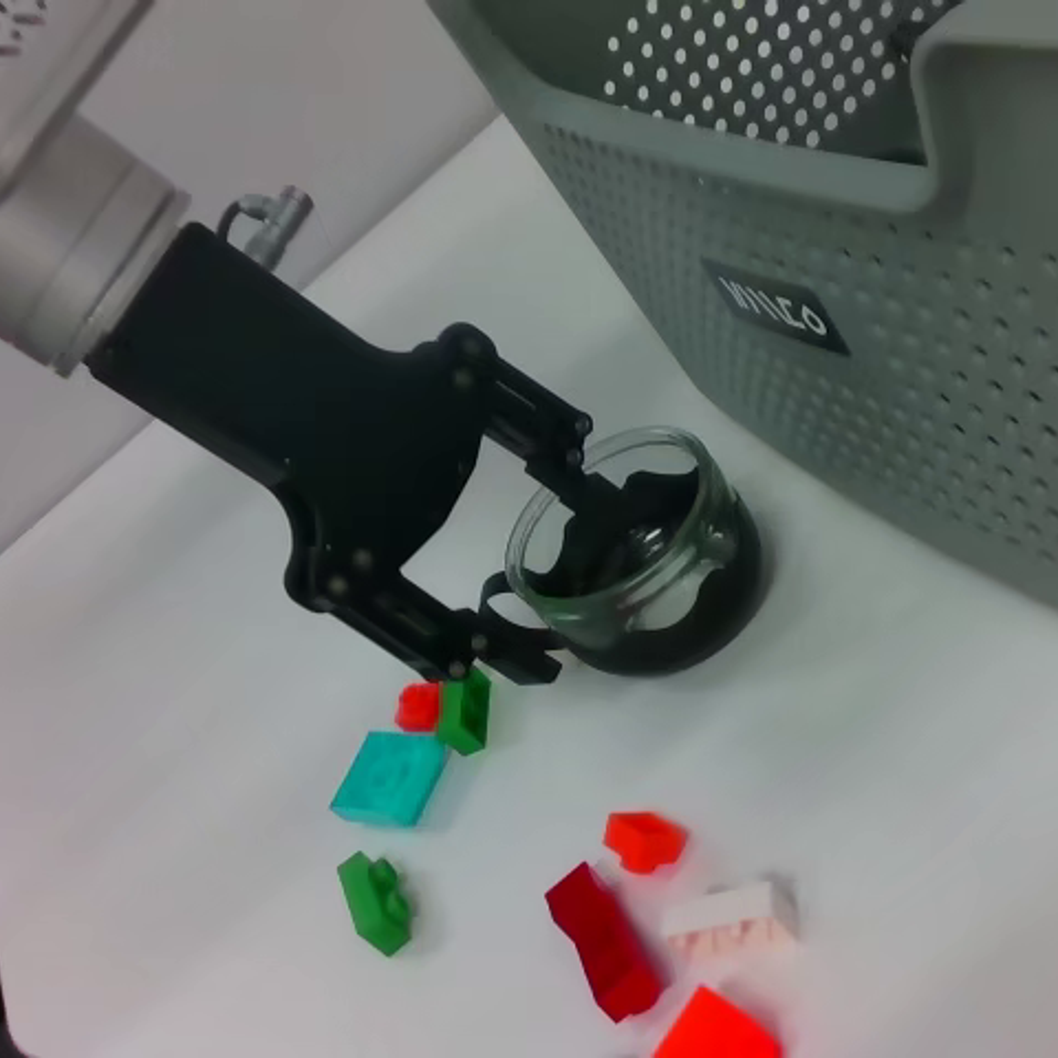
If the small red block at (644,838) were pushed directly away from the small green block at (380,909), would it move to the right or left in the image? right
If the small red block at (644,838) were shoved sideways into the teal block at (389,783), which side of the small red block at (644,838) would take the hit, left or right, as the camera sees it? left
